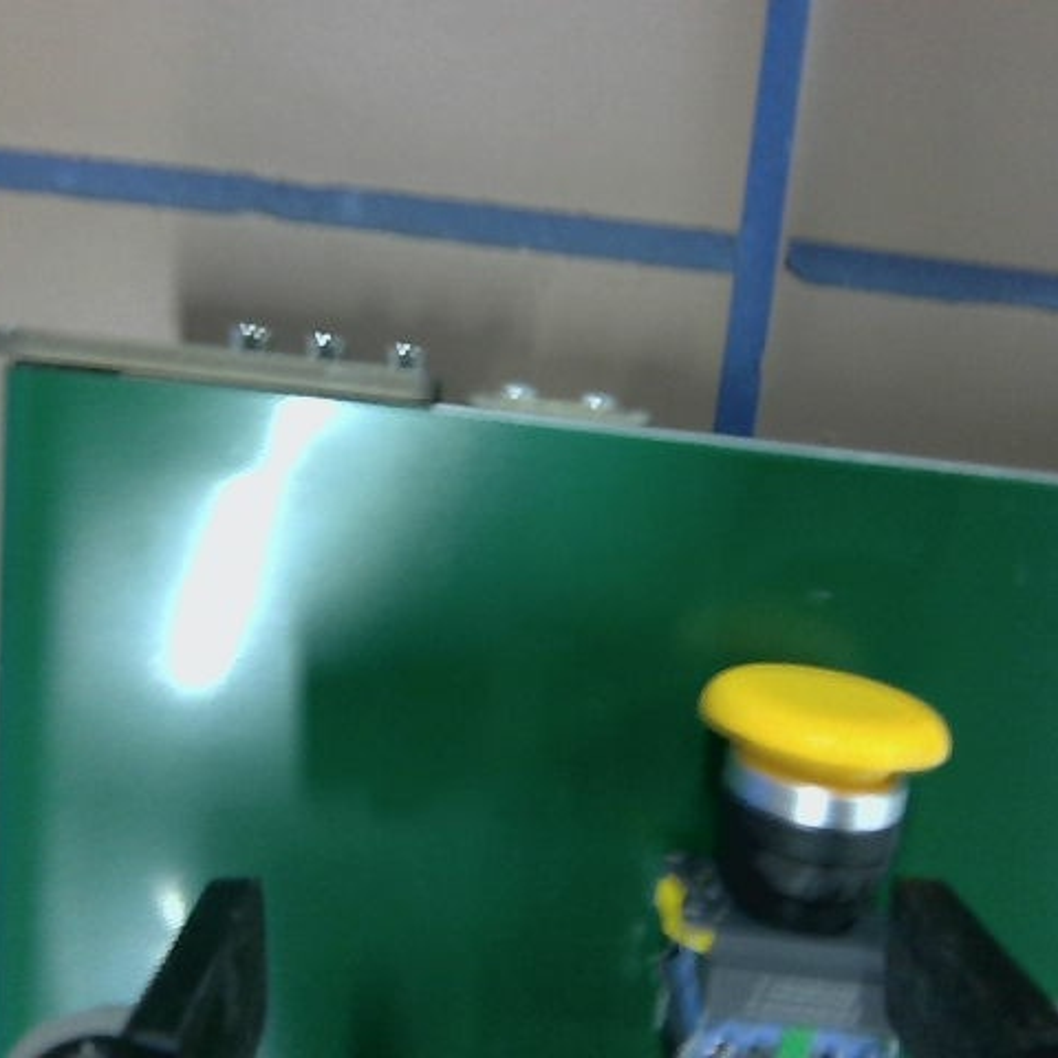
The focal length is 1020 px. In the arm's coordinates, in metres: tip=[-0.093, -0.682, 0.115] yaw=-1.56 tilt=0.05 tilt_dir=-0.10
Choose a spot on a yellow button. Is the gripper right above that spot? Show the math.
Yellow button: at (801, 721)
Spot straight below the gripper: (572, 828)
Error right in the picture ≈ 0.040 m
Error up in the picture ≈ 0.023 m
Picture right, in the arm's axes = (cos(yaw), sin(yaw)) = (cos(-1.56), sin(-1.56)) = (0.011, -1.000)
Picture up, in the arm's axes = (-sin(yaw), cos(yaw)) = (1.000, 0.011)
Move = error right × picture right + error up × picture up = 0.040 × (0.011, -1.000) + 0.023 × (1.000, 0.011) = (0.023, -0.040) m
New position = tip + move = (-0.093, -0.682) + (0.023, -0.040) = (-0.070, -0.722) m
Length of the move = √(0.023² + (-0.040)²) = 0.046 m
Lined up (within 0.02 m)? 0.046 ≥ 0.02, so no
